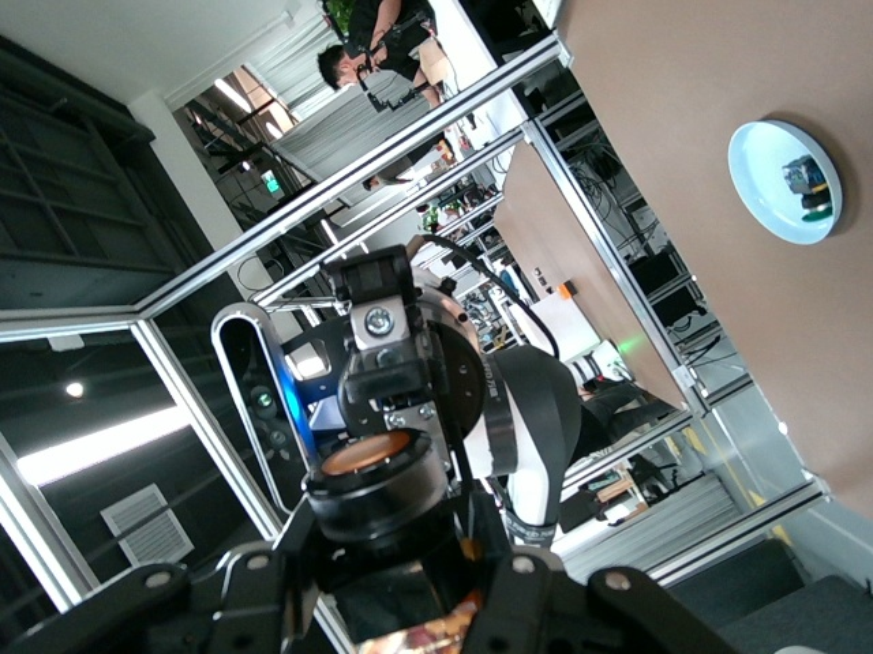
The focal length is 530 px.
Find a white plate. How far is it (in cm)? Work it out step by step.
Position in the image: (765, 146)
Endpoints: (745, 125), (827, 234)
Apparent size = sqrt((827 - 745)^2 + (234 - 125)^2) = 136 px
Physical size ≈ 17.9 cm
Depth = focal length * physical size / apparent size = 530 * 17.9 / 136 = 69.8 cm
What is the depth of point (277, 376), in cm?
24.5
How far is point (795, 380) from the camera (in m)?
1.00
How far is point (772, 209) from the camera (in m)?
0.77
